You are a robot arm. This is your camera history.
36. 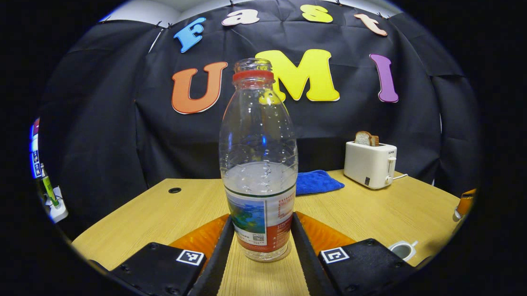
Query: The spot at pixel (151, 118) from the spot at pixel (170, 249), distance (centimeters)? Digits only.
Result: 77.4
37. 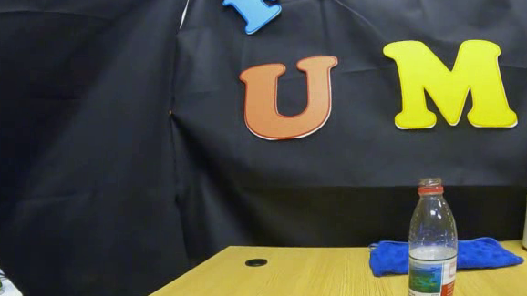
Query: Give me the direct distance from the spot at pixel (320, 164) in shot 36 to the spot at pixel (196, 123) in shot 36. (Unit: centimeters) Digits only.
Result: 55.1
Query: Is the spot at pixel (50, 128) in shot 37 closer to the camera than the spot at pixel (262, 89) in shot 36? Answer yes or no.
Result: No
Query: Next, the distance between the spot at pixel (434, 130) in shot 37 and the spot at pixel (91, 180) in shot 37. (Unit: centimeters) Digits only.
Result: 88.2
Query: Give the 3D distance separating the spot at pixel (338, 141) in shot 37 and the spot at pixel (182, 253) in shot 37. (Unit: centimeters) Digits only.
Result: 60.7
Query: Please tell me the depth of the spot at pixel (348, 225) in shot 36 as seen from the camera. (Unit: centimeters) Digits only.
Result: 23.8
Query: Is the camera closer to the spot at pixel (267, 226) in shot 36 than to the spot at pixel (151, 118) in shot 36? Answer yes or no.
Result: Yes
